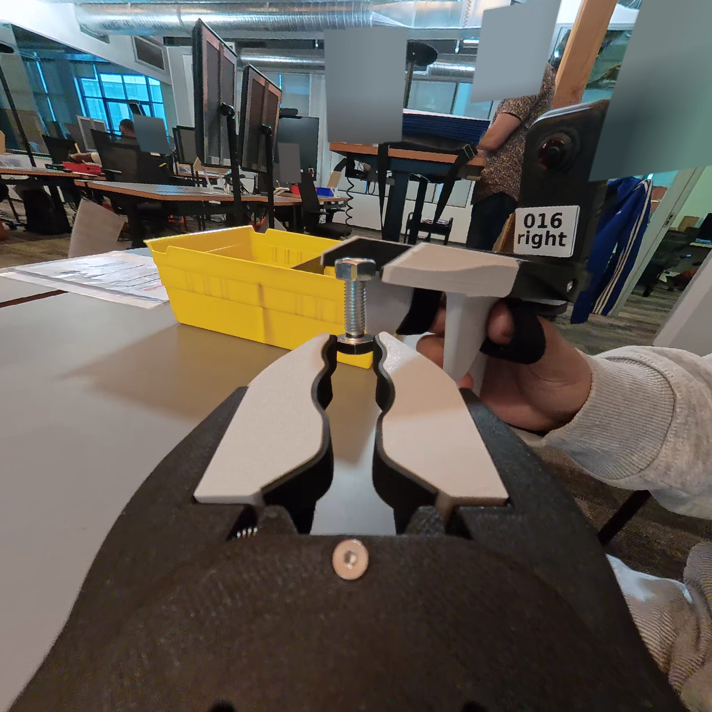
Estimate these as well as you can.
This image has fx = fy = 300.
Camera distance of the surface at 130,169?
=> Maybe 270.0 cm.
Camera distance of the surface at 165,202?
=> Maybe 201.3 cm.
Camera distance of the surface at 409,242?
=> Maybe 248.0 cm.
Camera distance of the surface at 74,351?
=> Maybe 31.3 cm.
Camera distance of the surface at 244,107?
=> Maybe 107.7 cm.
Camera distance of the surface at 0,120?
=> Maybe 400.7 cm.
